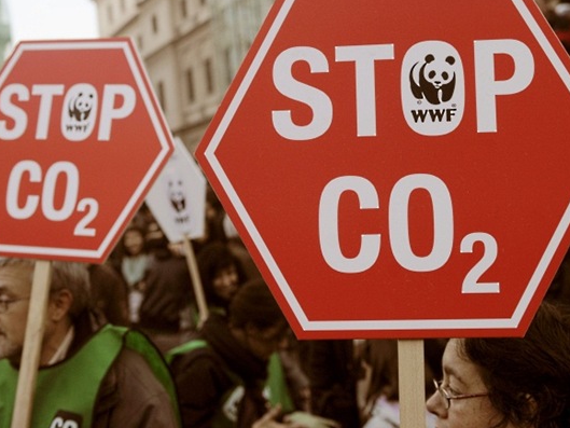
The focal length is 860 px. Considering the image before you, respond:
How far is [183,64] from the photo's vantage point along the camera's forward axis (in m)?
24.7

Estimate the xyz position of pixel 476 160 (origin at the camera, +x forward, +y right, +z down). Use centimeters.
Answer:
(137, 31, -9)

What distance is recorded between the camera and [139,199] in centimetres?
196

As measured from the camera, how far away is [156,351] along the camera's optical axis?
2314mm

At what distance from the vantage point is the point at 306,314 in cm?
139

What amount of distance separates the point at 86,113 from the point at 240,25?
18.1 metres

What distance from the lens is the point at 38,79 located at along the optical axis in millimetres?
2097

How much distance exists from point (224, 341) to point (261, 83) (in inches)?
80.9

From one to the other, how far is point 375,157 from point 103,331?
3.84 ft

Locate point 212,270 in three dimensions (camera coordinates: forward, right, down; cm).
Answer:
(463, -39, 30)

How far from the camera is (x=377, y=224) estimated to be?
1.38 metres

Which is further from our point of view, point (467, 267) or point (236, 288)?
point (236, 288)

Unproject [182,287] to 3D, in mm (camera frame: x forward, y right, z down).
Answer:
(5722, -684, 489)

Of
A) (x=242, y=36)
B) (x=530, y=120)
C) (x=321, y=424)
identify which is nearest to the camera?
(x=530, y=120)

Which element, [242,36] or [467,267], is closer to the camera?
[467,267]

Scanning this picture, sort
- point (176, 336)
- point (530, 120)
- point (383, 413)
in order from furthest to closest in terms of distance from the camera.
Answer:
point (176, 336) > point (383, 413) > point (530, 120)

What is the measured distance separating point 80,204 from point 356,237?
849 millimetres

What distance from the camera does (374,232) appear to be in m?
1.38

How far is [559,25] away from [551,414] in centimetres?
504

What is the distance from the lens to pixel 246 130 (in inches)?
55.5

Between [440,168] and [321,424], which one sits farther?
[321,424]

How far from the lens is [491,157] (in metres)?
1.37

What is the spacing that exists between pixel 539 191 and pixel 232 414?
6.90 feet
